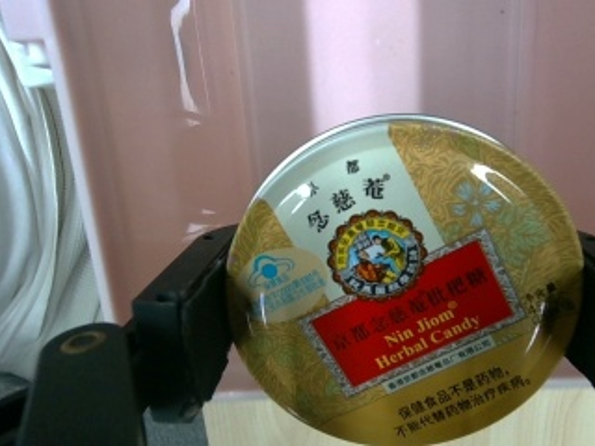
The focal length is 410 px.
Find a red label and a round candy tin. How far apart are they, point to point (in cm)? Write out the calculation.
Red label: at (378, 333), depth ~ 7.1 cm
Round candy tin: at (404, 257), depth ~ 6.7 cm
Difference in the image plane ~ 1.4 cm
Depth difference = 7.1 - 6.7 = 0.4 cm
Straight-line distance = sqrt(difference in the image plane**2 + depth difference**2) = sqrt(1.4**2 + 0.4**2) = 1.5 cm
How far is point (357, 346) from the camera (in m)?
0.072
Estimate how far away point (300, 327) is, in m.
0.071
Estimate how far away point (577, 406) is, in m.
0.260
